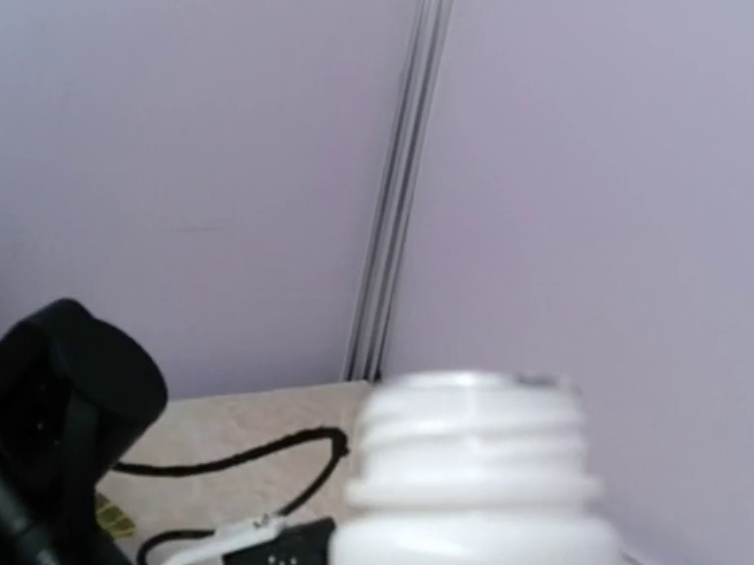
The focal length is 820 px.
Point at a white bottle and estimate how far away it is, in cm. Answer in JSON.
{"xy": [473, 488], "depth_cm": 7.9}
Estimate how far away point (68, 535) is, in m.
0.317
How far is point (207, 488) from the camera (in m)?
0.689
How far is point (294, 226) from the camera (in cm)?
95.7
